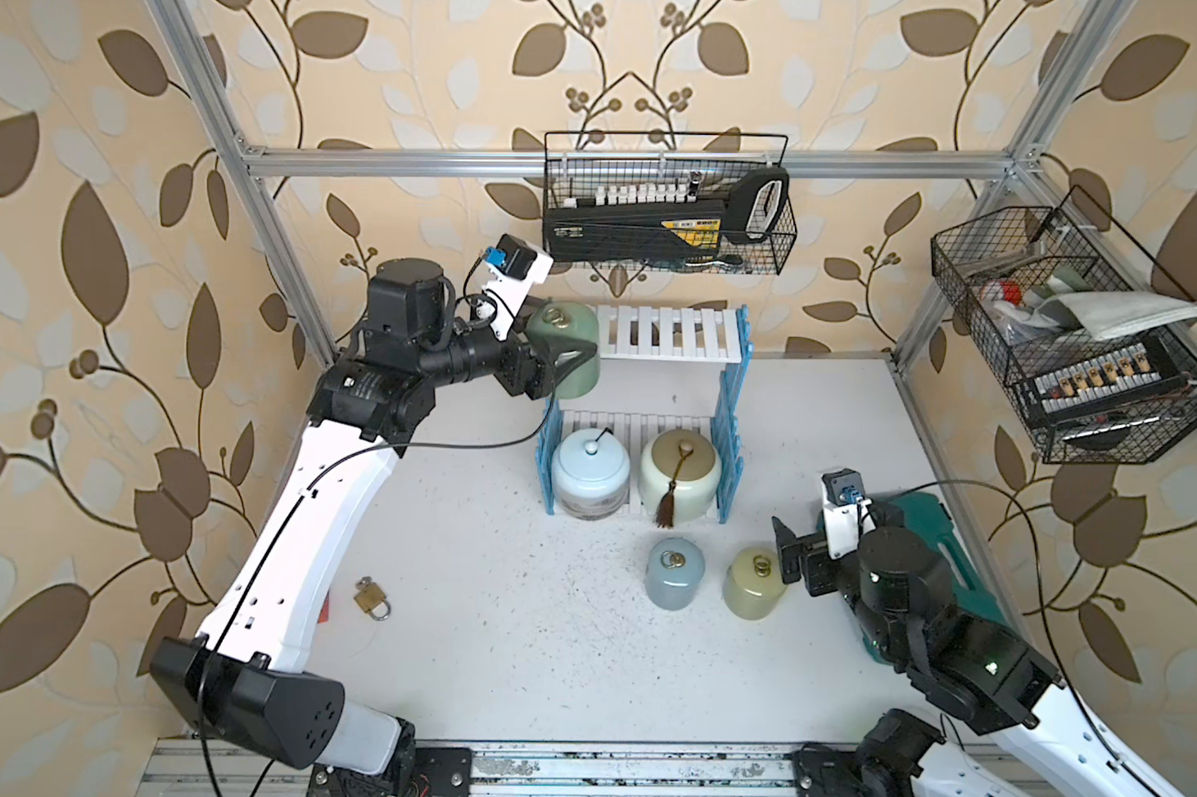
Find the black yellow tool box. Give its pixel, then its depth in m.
(616, 230), 0.843 m
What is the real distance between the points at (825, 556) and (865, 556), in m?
0.107
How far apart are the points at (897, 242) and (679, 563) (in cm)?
68.9
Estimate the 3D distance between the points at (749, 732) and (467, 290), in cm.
67.5
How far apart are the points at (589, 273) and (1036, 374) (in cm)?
69.7
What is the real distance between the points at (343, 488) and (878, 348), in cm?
114.9
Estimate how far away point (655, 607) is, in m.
0.901
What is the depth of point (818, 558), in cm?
63.6
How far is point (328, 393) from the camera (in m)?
0.488
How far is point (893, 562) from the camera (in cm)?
51.6
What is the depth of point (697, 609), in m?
0.903
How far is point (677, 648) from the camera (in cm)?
86.5
